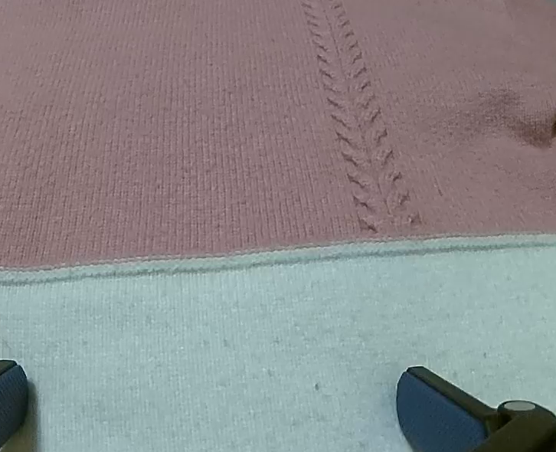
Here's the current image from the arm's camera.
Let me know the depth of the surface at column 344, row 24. 264 mm.
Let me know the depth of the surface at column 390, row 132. 213 mm.
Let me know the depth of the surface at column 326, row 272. 170 mm.
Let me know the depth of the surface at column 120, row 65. 233 mm.
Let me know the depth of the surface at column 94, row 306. 156 mm.
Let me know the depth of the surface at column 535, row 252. 182 mm.
